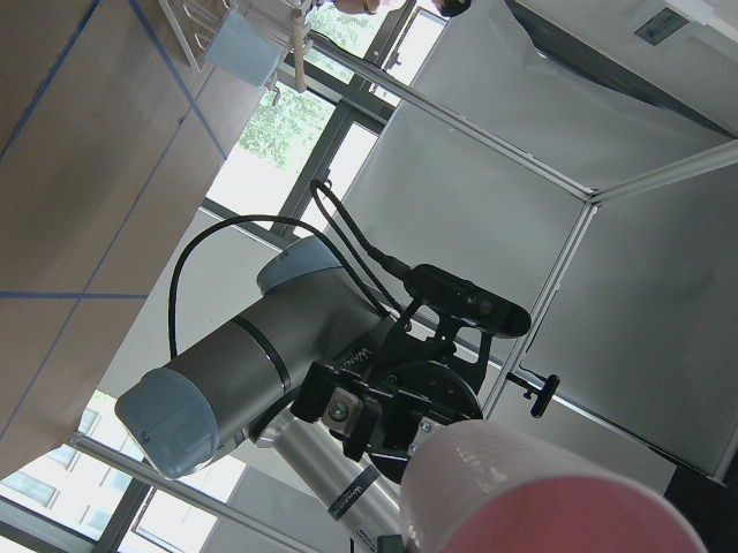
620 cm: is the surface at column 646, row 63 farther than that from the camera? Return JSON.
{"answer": false}
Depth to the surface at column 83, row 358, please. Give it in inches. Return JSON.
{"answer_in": 43.6}
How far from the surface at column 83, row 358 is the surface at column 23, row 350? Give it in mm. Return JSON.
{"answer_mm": 291}
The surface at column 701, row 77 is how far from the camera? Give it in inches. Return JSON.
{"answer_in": 105.4}
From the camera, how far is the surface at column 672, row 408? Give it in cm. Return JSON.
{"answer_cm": 282.6}
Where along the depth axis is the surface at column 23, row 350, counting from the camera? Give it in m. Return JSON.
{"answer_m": 0.827}
